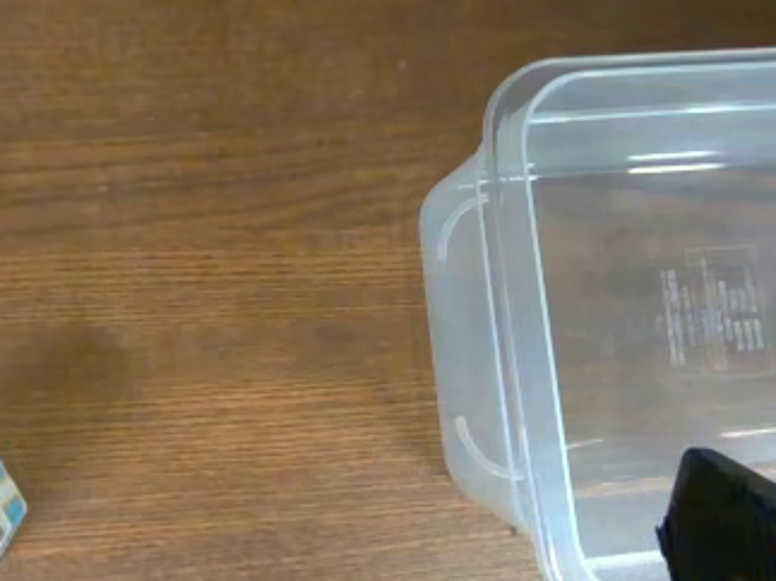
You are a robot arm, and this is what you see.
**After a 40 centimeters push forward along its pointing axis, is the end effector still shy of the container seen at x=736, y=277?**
nope

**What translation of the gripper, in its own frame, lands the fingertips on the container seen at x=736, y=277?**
The gripper should go 16.7 centimeters right, 7.7 centimeters down and 18.6 centimeters forward.

